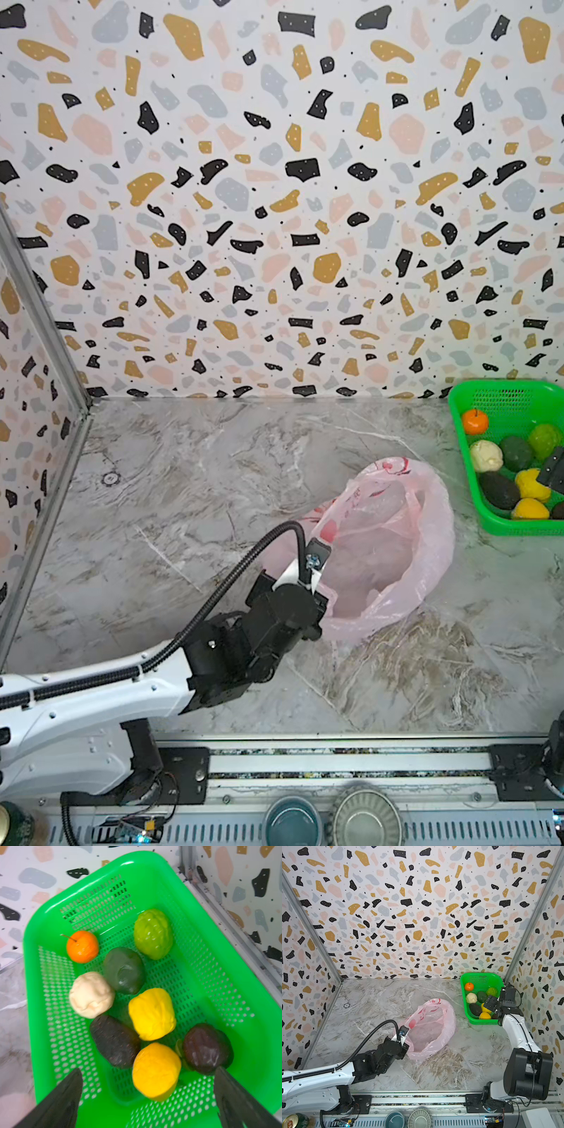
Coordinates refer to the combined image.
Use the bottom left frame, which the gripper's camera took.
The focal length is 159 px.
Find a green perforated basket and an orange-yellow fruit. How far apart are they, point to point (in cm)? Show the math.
Green perforated basket: at (256, 1017), depth ≈ 16.1 cm
Orange-yellow fruit: at (155, 1080), depth ≈ 18.3 cm
Offset in the image plane ≈ 12.5 cm
Depth offset = 18.3 - 16.1 = 2.2 cm
Distance = sqrt(offset in the image plane^2 + depth offset^2) = sqrt(12.5^2 + 2.2^2) = 12.7 cm
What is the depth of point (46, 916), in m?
0.283
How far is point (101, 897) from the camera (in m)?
0.298
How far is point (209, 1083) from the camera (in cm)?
19.2
